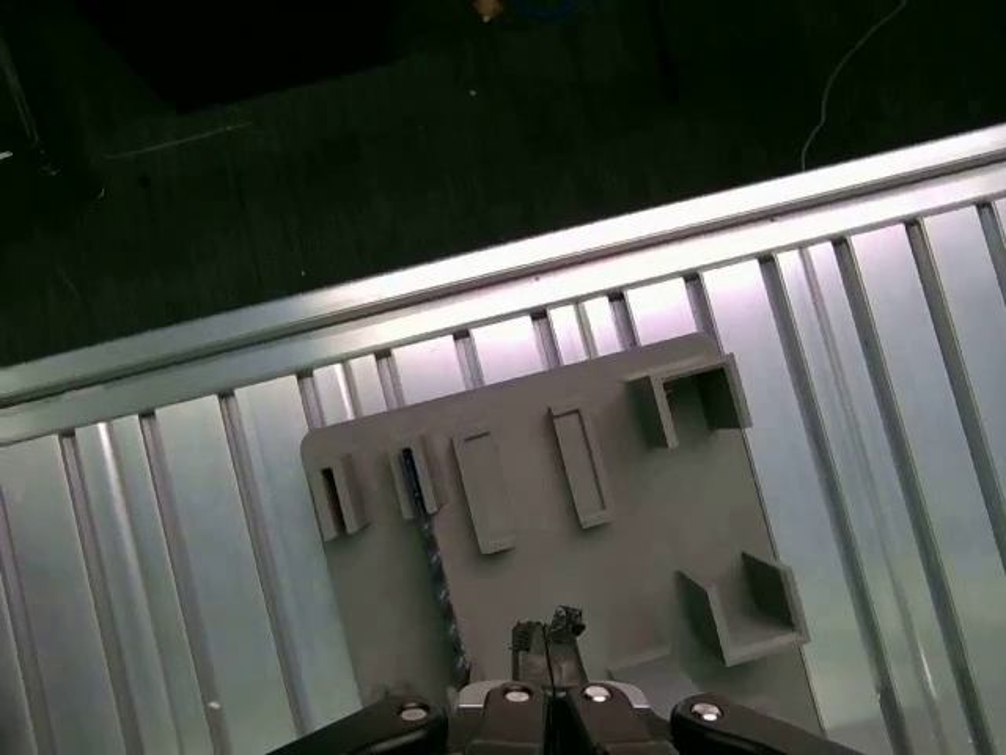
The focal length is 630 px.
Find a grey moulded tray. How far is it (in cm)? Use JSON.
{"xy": [588, 486], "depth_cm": 28.8}
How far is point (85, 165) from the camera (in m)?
1.104
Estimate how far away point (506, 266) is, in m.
0.309
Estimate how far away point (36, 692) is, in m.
0.293
